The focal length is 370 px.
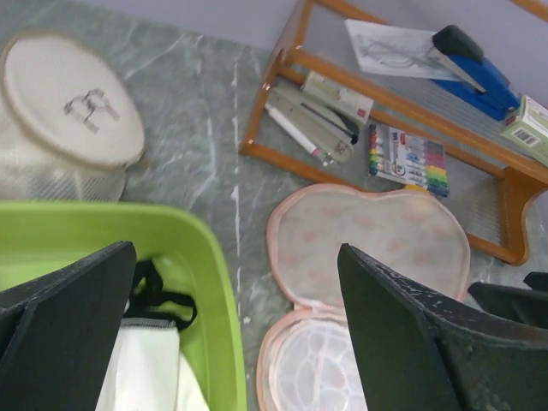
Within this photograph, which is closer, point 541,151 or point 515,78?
point 541,151

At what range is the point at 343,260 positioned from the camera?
0.142 metres

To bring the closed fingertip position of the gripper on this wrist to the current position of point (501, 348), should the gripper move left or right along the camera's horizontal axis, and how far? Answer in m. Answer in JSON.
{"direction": "right", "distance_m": 0.048}

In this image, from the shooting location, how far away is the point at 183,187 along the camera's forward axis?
18.57 inches

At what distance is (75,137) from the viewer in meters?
0.339

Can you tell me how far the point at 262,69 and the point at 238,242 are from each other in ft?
1.016

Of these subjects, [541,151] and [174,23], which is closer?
[541,151]

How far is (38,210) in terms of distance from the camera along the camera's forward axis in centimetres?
31.9

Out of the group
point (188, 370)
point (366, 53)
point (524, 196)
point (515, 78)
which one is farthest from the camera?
point (515, 78)

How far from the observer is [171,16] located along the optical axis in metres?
0.567

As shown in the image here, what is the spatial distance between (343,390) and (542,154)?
1.316 ft

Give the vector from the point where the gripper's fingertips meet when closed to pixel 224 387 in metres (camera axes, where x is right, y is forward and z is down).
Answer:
(-0.031, 0.192, 0.151)

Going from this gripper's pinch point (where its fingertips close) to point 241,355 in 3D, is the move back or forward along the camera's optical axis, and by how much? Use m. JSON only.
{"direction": "forward", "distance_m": 0.187}

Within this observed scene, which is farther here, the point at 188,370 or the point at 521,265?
the point at 521,265

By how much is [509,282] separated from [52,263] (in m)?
0.672

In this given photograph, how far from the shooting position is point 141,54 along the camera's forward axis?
1.753ft

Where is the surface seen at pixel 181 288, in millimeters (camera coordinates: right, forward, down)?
(-103, 403, 92)

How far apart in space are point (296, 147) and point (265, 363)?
0.309m

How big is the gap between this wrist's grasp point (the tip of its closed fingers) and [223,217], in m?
0.331

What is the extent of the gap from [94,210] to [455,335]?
1.111 ft

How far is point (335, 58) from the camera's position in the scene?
1.445 ft

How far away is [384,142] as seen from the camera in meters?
0.603

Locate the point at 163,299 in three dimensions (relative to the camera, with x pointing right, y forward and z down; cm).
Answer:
(-11.4, 37.1, 9.6)

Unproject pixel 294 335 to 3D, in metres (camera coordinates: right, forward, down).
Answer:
(0.023, 0.428, 0.150)

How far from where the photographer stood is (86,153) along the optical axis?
0.340 m

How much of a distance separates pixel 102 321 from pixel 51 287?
3.0cm

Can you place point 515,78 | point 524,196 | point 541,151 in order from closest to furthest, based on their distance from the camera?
point 541,151 → point 524,196 → point 515,78
